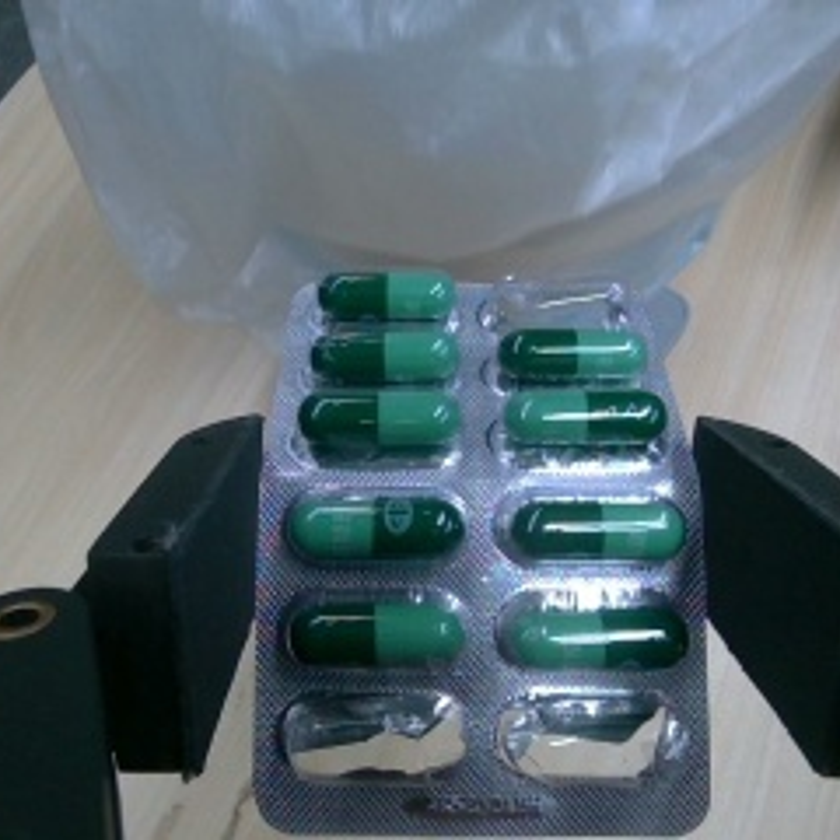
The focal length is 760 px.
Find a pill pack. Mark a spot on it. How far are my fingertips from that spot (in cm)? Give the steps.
Where the fingertips would meet: at (474, 470), depth ≈ 11.4 cm
Pill pack: at (484, 684), depth ≈ 8.0 cm
Forward = object depth - fingertip depth = 8.0 - 11.4 = -3.4 cm
Right of the fingertips ≈ -0.2 cm
Down from the fingertips ≈ 2.0 cm
Distance = √(forward² + right² + down²) = √((-3.4)² + (-0.2)² + 2.0²) = 3.9 cm
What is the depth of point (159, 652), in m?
0.07
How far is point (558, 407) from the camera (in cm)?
8.7
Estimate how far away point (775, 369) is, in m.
0.36
